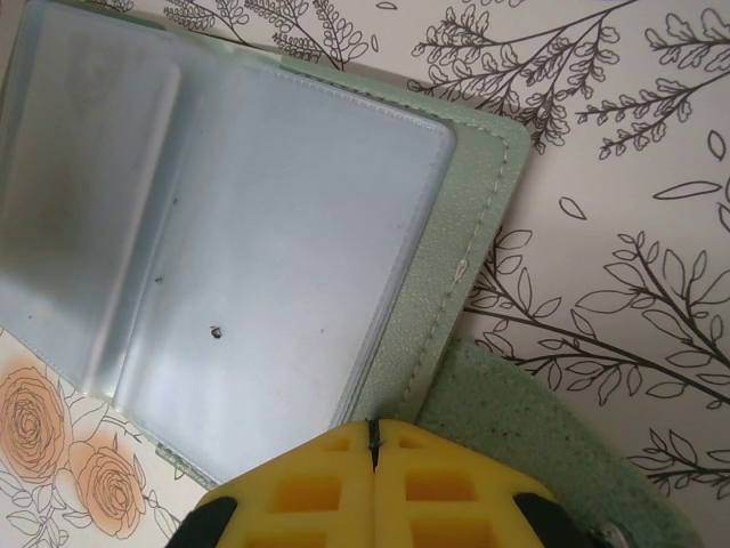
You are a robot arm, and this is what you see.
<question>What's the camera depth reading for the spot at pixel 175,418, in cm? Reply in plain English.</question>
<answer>Somewhere near 11.3 centimetres.</answer>
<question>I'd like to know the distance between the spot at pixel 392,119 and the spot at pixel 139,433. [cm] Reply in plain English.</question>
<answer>That's roughly 11.1 centimetres.</answer>
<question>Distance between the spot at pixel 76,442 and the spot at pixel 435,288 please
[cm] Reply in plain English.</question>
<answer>Roughly 12.6 centimetres.</answer>
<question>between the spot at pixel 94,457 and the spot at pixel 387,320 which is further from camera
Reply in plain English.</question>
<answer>That would be the spot at pixel 94,457.</answer>
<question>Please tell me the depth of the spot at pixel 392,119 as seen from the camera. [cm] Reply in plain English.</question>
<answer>Close to 8.9 centimetres.</answer>
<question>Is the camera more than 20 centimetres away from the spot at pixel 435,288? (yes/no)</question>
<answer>No</answer>
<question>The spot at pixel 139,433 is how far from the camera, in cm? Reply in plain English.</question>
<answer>It's about 12.7 centimetres away.</answer>
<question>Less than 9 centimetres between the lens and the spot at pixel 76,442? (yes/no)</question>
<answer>No</answer>
